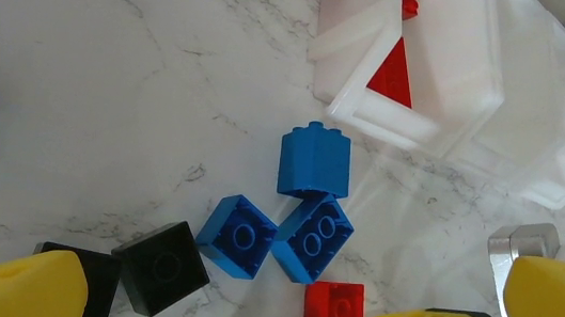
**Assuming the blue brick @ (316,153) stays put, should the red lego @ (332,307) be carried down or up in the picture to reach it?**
Up.

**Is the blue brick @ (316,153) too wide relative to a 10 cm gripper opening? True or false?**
False.

